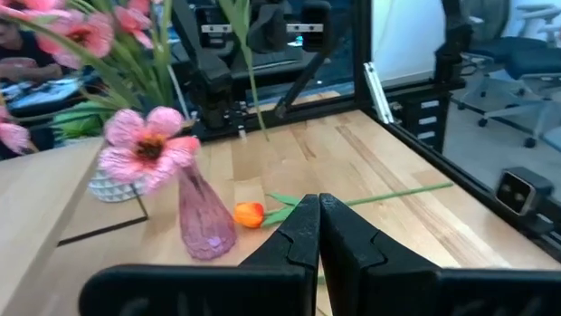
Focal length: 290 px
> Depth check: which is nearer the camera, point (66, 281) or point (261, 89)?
Point (66, 281)
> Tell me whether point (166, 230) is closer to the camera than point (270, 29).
Nope
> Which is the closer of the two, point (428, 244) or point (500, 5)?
Point (428, 244)
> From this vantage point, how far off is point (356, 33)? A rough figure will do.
65 cm
